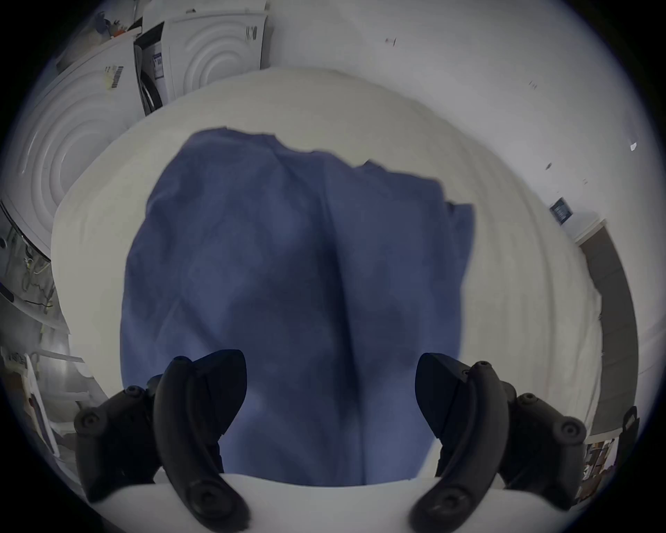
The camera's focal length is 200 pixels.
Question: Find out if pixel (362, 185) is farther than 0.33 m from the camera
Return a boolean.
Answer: false

